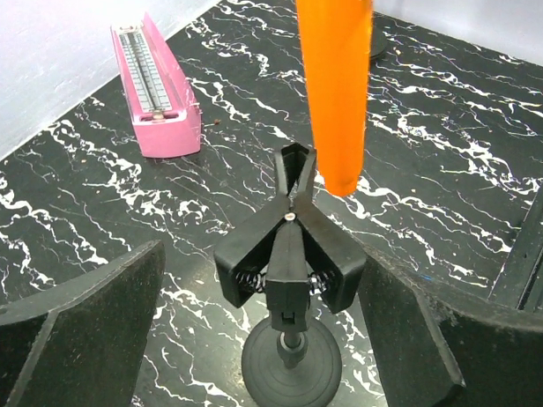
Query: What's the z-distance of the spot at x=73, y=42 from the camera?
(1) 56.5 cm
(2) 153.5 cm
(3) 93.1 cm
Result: (1)
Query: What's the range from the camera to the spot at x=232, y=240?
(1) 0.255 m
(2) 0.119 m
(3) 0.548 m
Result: (2)
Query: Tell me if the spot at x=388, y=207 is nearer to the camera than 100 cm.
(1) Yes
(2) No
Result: (1)
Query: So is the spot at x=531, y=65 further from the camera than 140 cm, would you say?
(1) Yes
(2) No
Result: (2)
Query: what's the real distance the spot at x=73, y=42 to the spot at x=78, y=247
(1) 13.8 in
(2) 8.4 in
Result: (1)
